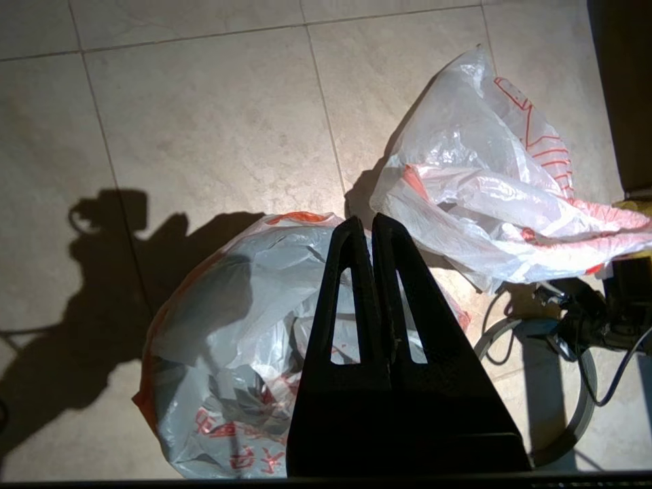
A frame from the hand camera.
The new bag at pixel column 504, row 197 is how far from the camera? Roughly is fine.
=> approx. 50 centimeters
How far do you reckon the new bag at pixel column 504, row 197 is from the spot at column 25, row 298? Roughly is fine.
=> approx. 60 centimeters
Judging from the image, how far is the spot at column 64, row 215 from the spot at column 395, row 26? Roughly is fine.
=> approx. 53 centimeters
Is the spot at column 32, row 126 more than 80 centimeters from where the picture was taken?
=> no
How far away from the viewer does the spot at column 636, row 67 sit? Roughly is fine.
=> approx. 73 centimeters
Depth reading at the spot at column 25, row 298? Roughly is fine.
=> approx. 56 centimeters
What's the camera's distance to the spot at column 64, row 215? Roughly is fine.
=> approx. 57 centimeters
